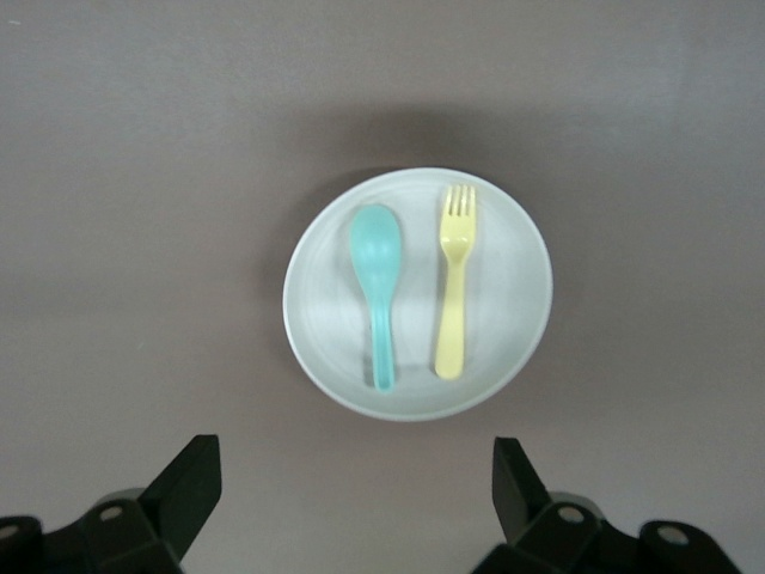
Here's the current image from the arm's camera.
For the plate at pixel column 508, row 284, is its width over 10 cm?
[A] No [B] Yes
[B]
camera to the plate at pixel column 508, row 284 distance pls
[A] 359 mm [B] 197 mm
[A]
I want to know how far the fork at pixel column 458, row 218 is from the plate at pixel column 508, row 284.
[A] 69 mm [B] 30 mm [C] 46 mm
[A]
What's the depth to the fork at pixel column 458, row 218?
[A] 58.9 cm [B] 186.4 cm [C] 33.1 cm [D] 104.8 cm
[C]
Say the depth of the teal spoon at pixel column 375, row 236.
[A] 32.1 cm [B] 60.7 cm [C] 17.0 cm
[A]
